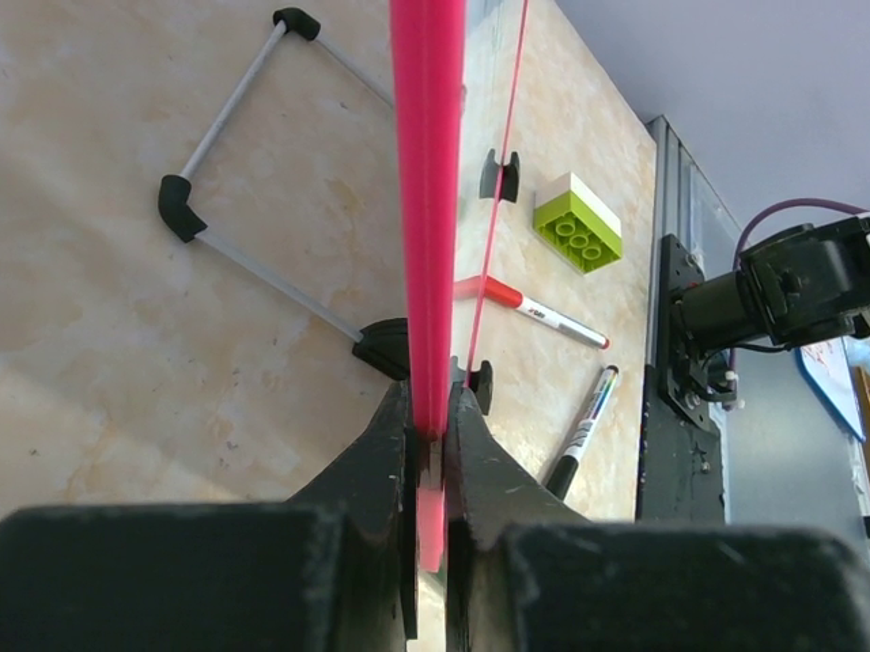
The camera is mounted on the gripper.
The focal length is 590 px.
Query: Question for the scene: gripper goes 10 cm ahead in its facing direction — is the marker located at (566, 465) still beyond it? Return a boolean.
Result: False
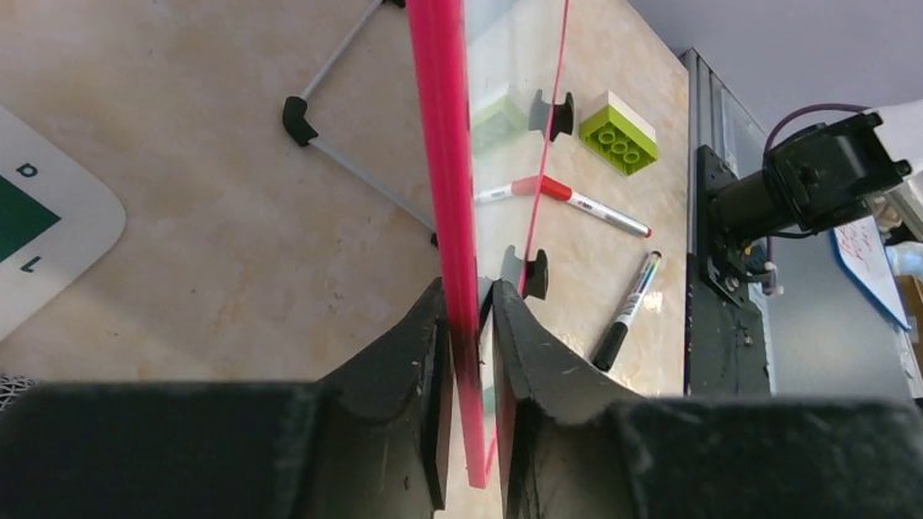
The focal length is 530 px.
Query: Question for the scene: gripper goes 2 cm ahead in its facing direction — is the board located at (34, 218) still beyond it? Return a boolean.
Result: True
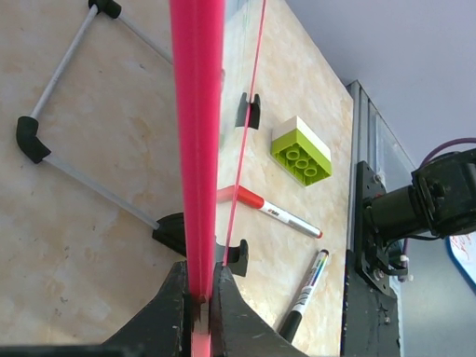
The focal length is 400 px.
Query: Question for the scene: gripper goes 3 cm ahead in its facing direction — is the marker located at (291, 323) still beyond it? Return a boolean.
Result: True
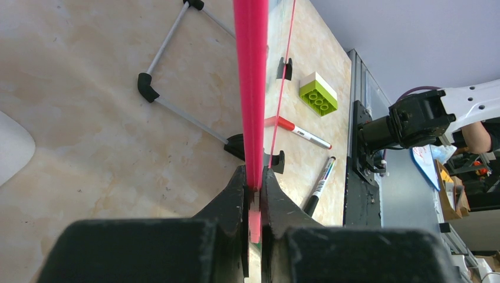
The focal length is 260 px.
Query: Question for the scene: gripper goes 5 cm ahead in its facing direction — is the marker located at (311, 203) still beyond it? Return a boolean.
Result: True
